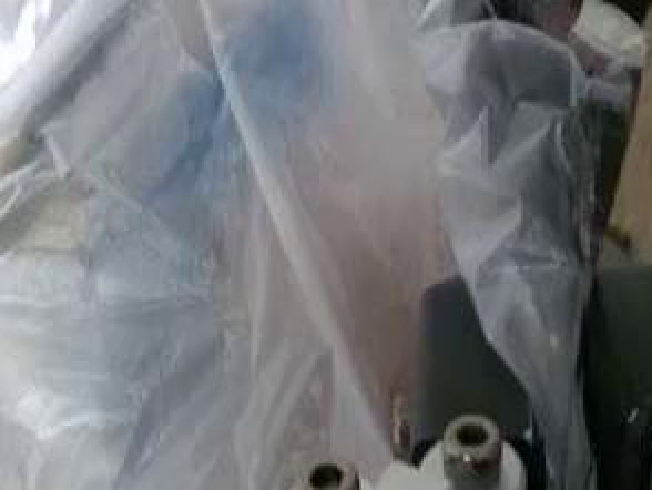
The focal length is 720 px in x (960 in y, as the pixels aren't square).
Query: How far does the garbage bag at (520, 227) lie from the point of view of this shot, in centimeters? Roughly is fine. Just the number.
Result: 10
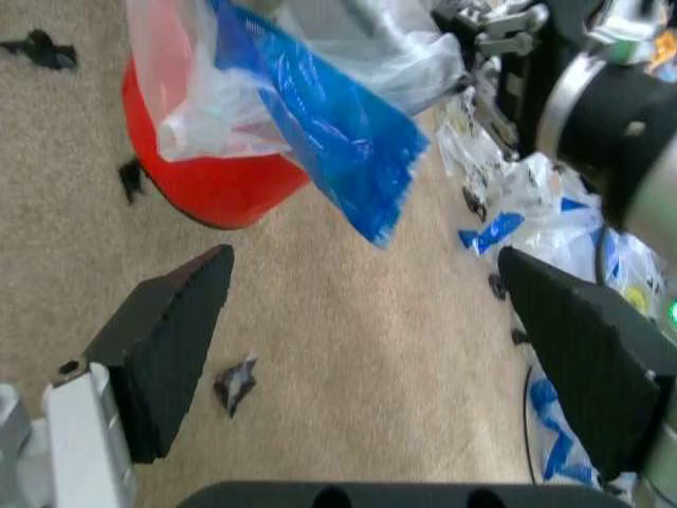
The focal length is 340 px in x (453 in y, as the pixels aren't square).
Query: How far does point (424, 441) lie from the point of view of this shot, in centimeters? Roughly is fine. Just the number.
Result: 60
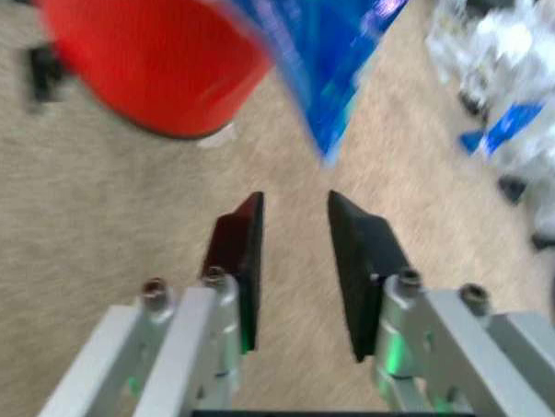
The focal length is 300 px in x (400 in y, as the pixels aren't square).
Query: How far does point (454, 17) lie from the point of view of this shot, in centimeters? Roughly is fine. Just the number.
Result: 82
